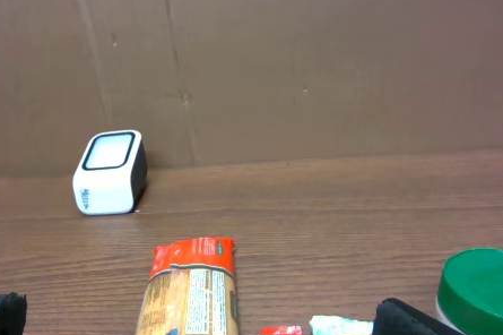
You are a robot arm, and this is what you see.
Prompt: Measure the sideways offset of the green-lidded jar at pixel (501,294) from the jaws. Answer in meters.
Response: right 0.174

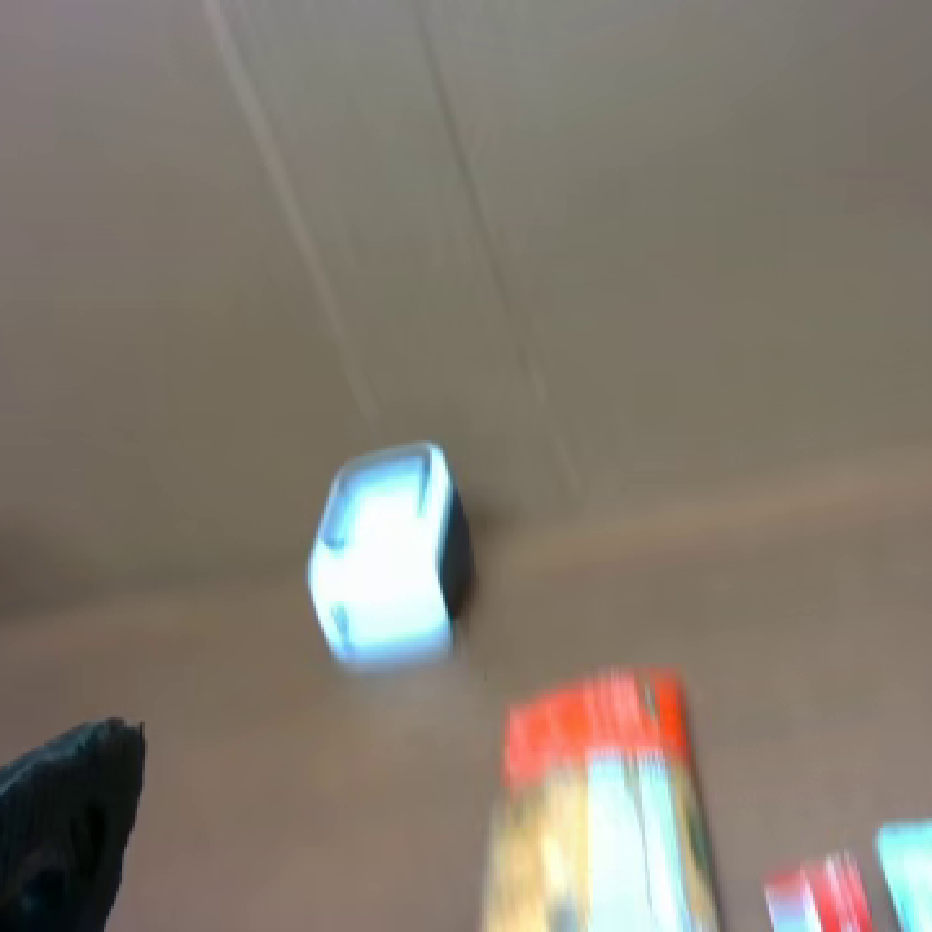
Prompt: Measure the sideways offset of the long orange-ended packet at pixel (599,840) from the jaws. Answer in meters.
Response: right 0.019

